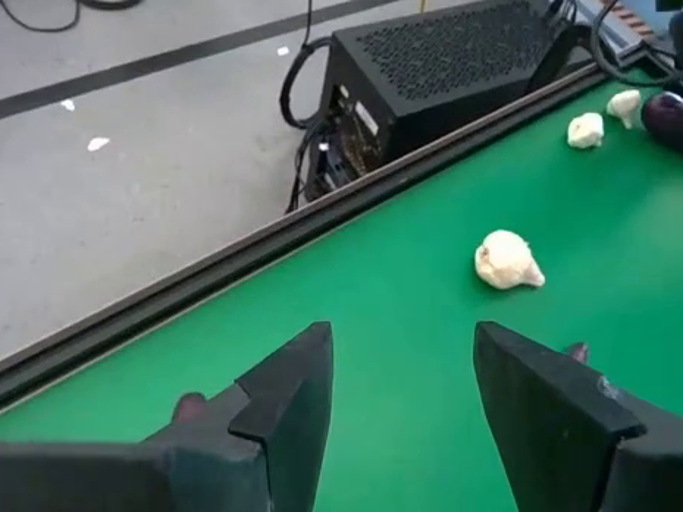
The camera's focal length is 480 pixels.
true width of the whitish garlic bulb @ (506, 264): 1.8 inches
